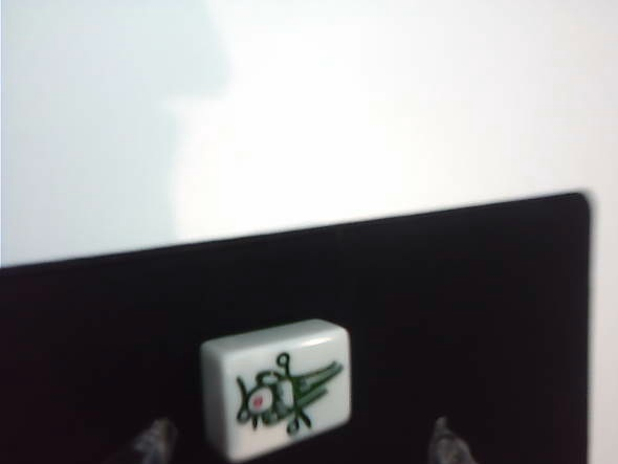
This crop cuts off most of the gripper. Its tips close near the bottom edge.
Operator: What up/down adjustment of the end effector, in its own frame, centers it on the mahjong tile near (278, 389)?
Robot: down 2.7 cm
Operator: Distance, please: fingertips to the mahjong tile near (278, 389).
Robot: 5.1 cm
